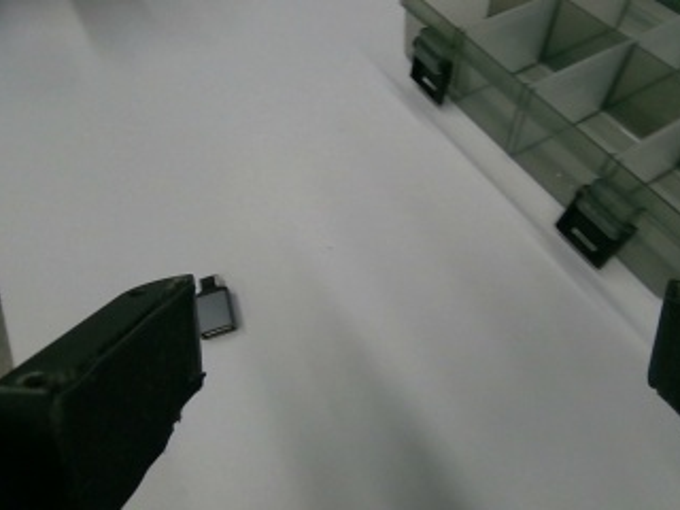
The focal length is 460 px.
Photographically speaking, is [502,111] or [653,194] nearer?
[653,194]

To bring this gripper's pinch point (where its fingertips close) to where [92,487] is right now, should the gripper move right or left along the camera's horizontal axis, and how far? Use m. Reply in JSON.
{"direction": "left", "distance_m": 0.050}

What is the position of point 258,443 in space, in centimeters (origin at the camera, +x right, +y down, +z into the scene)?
(-2.9, 6.7, 16.8)

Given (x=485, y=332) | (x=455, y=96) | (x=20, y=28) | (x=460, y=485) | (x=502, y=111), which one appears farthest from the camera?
(x=20, y=28)

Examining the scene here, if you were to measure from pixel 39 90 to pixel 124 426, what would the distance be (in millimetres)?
291

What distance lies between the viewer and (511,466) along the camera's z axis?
15.3cm

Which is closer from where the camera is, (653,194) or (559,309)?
(653,194)

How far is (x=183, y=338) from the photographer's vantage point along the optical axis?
0.273 ft

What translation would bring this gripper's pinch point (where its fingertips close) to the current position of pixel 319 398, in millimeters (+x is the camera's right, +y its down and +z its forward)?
(-25, 47, 62)

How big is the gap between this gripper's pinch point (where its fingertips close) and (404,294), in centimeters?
8.1

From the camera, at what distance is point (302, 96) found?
0.26 meters

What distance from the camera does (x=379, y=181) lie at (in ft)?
0.74

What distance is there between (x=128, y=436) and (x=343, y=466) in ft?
0.35

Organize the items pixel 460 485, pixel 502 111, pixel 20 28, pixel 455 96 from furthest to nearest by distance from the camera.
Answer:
pixel 20 28, pixel 455 96, pixel 502 111, pixel 460 485

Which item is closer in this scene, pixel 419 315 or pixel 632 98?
pixel 419 315

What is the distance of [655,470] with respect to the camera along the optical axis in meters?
0.15

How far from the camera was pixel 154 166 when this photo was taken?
0.24m

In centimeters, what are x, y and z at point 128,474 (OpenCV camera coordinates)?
(-3.0, 3.2, 6.9)

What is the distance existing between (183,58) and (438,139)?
170 mm

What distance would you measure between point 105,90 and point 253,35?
95mm

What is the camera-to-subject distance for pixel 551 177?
0.20 m

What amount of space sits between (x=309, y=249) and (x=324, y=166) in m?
0.05

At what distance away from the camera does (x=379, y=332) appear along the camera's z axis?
18.4cm

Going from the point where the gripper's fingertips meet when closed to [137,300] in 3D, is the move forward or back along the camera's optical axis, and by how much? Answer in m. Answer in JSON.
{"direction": "back", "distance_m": 0.032}

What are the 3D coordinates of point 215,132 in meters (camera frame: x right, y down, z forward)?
(-0.066, -0.066, 0.254)

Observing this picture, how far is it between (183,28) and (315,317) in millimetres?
230

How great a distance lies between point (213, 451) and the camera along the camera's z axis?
6.60 inches
